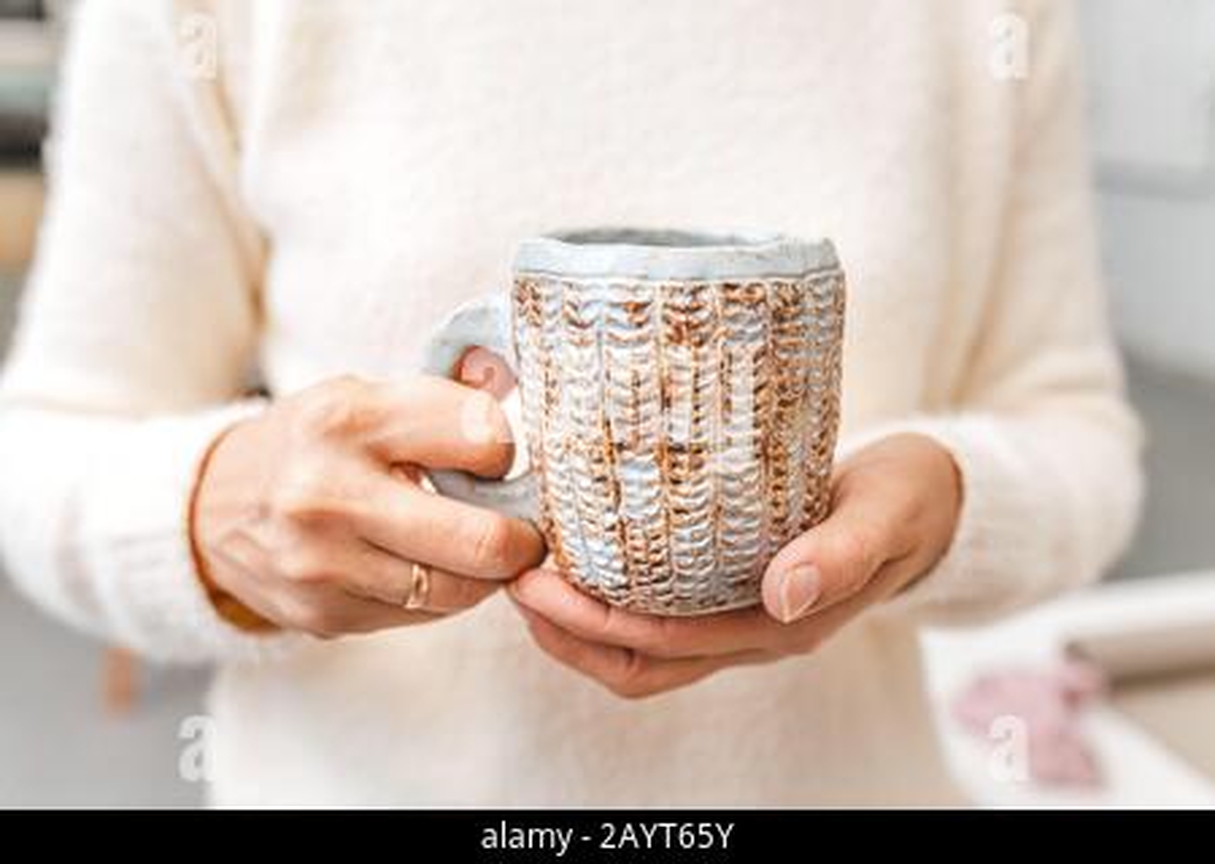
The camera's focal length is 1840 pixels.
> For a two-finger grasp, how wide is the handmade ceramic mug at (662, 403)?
98 mm
